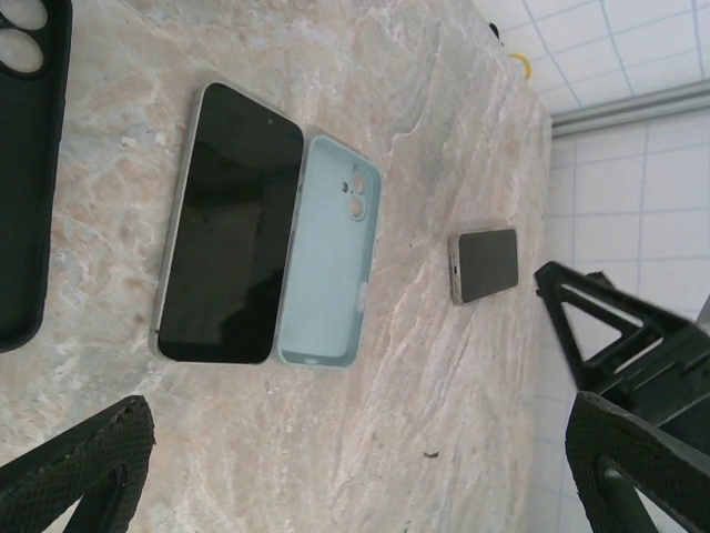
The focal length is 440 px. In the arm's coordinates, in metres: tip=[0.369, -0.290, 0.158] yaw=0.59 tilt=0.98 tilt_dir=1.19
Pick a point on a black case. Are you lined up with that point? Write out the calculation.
Black case: at (30, 97)
Spot straight below the gripper: (96, 347)
Error right in the picture ≈ -0.026 m
Error up in the picture ≈ 0.103 m
Picture right, in the arm's axes = (cos(yaw), sin(yaw)) = (cos(0.59), sin(0.59)) = (0.831, 0.556)
Picture up, in the arm's axes = (-sin(yaw), cos(yaw)) = (-0.556, 0.831)
Move = error right × picture right + error up × picture up = -0.026 × (0.831, 0.556) + 0.103 × (-0.556, 0.831) = (-0.079, 0.071) m
Goal = tip + move = (0.369, -0.290) + (-0.079, 0.071) = (0.290, -0.219) m
Length of the move = √((-0.079)² + 0.071²) = 0.106 m
Lined up (within 0.02 m)? 0.106 ≥ 0.02, so no
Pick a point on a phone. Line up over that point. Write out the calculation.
Phone: at (220, 283)
Spot straight below the gripper: (96, 347)
Error right in the picture ≈ 0.058 m
Error up in the picture ≈ 0.027 m
Picture right, in the arm's axes = (cos(yaw), sin(yaw)) = (cos(0.59), sin(0.59)) = (0.831, 0.556)
Picture up, in the arm's axes = (-sin(yaw), cos(yaw)) = (-0.556, 0.831)
Move = error right × picture right + error up × picture up = 0.058 × (0.831, 0.556) + 0.027 × (-0.556, 0.831) = (0.033, 0.055) m
Goal = tip + move = (0.369, -0.290) + (0.033, 0.055) = (0.402, -0.235) m
Length of the move = √(0.033² + 0.055²) = 0.064 m
Lined up before moving (within 0.02 m)? 0.064 ≥ 0.02, so no
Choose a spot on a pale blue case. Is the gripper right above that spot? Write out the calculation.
Pale blue case: at (331, 252)
Spot straight below the gripper: (96, 347)
Error right in the picture ≈ 0.149 m
Error up in the picture ≈ 0.047 m
Picture right, in the arm's axes = (cos(yaw), sin(yaw)) = (cos(0.59), sin(0.59)) = (0.831, 0.556)
Picture up, in the arm's axes = (-sin(yaw), cos(yaw)) = (-0.556, 0.831)
Move = error right × picture right + error up × picture up = 0.149 × (0.831, 0.556) + 0.047 × (-0.556, 0.831) = (0.098, 0.122) m
Goal = tip + move = (0.369, -0.290) + (0.098, 0.122) = (0.467, -0.168) m
Length of the move = √(0.098² + 0.122²) = 0.156 m
Lined up (within 0.02 m)? 0.156 ≥ 0.02, so no
